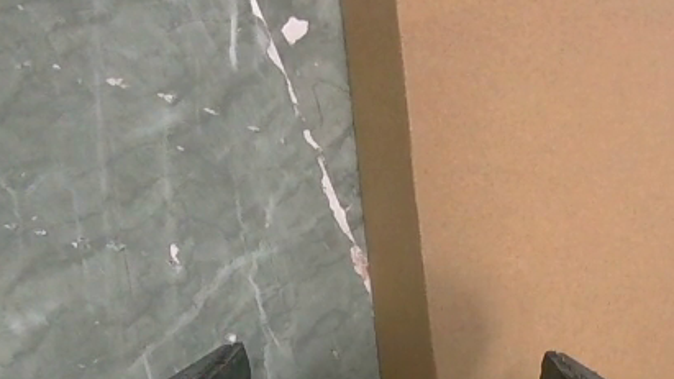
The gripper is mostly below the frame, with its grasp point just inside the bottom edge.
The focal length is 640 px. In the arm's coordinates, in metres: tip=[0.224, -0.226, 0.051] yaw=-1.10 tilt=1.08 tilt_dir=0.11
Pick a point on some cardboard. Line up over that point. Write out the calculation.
Cardboard: pixel (523, 59)
Going straight down, the gripper lands at: (328, 365)
Error right in the image ≈ 0.044 m
Error up in the image ≈ 0.088 m
Image right, in the arm's axes = (cos(yaw), sin(yaw)) = (cos(-1.10), sin(-1.10)) = (0.454, -0.891)
Image up, in the arm's axes = (-sin(yaw), cos(yaw)) = (0.891, 0.454)
Move = error right × image right + error up × image up = 0.044 × (0.454, -0.891) + 0.088 × (0.891, 0.454) = (0.098, 0.001) m
New position = tip + move = (0.224, -0.226) + (0.098, 0.001) = (0.322, -0.225) m
Length of the move = √(0.098² + 0.001²) = 0.098 m
Lined up already (within 0.02 m)? 0.098 ≥ 0.02, so no
